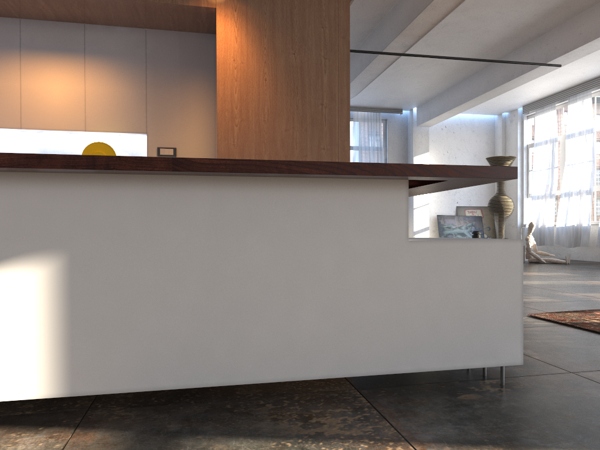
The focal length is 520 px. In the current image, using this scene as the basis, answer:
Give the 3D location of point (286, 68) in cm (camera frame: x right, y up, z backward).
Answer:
(-28, 134, -415)

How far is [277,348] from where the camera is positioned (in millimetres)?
2034

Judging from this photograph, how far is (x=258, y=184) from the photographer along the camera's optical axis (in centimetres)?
201

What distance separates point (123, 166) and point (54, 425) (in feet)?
3.18

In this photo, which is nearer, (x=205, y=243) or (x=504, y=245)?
(x=205, y=243)

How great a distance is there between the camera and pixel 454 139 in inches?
576

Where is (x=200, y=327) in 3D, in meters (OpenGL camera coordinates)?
(-0.46, -0.35, -1.97)

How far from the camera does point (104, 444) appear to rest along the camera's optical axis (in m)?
1.71

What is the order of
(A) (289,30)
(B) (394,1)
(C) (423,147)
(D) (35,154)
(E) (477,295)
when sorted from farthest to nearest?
(C) (423,147), (B) (394,1), (A) (289,30), (E) (477,295), (D) (35,154)

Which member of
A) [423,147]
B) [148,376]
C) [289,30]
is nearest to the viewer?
[148,376]

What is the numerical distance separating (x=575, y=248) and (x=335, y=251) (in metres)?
11.6

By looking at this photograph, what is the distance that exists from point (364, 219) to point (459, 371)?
1.01 metres

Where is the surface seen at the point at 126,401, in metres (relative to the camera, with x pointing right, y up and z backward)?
(-0.80, -0.68, -2.14)

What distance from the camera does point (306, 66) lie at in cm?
419

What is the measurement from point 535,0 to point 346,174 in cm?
690

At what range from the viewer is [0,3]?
12.9 feet

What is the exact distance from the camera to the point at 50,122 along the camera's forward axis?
14.0ft

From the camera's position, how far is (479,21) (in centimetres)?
811

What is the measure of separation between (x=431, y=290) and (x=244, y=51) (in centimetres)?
274

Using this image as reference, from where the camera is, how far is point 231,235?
6.53ft

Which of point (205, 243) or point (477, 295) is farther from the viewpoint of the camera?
point (477, 295)

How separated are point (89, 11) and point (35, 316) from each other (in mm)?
3156

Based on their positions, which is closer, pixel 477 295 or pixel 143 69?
pixel 477 295
